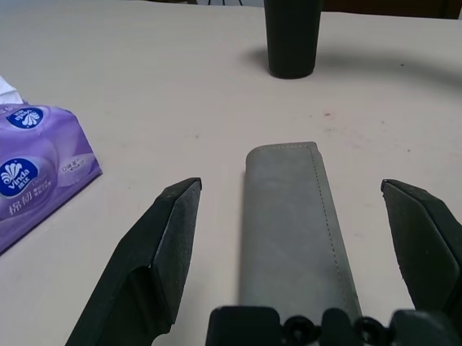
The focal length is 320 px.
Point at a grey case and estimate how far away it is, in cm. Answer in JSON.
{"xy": [296, 272], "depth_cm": 16.1}
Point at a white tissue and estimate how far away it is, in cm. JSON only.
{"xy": [10, 97], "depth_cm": 23.8}
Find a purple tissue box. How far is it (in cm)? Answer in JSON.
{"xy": [47, 159], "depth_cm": 22.4}
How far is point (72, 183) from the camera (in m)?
0.25
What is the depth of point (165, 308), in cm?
8.0
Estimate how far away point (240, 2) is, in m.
2.35
